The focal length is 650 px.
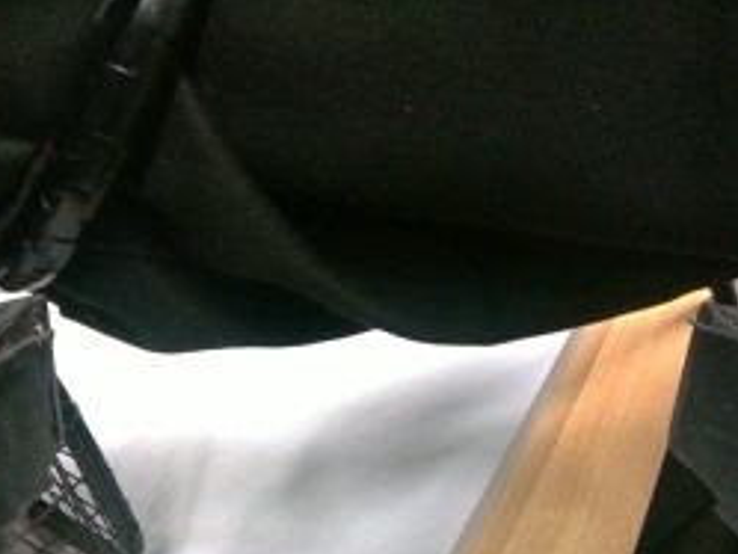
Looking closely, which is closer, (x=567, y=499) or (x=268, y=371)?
(x=567, y=499)

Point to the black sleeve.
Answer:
(419,125)

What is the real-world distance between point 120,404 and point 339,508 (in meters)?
0.125

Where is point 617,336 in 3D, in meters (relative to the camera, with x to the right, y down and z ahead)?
(0.122, 0.030, 0.331)

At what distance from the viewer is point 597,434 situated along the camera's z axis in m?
0.280

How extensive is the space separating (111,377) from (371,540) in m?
0.163

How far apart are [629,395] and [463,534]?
0.375ft

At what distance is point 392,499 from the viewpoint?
23.7 cm

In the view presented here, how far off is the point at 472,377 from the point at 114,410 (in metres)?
0.166

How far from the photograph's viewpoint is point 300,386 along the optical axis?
293mm

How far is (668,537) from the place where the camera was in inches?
9.31

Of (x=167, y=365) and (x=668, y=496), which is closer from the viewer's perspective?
(x=668, y=496)

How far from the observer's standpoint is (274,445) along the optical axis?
0.866 ft

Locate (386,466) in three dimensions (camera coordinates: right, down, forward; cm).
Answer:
(0.6, 7.4, 25.0)

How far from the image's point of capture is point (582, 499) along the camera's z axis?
253 mm

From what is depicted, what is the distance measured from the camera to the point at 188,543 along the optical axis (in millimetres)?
227

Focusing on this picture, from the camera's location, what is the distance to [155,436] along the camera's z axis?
10.79 inches
